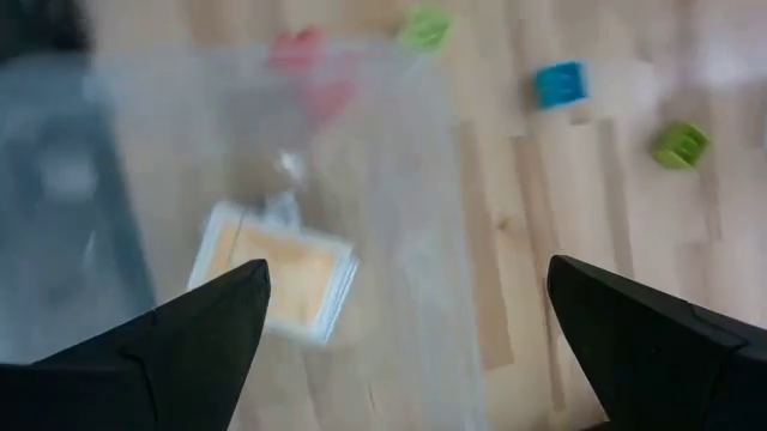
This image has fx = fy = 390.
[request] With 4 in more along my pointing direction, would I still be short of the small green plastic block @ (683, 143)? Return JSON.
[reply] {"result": true}
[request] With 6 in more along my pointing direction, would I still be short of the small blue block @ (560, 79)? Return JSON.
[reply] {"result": true}
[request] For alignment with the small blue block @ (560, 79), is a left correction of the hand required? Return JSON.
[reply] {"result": false}
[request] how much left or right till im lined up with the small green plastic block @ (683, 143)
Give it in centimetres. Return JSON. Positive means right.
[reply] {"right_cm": 25.2}
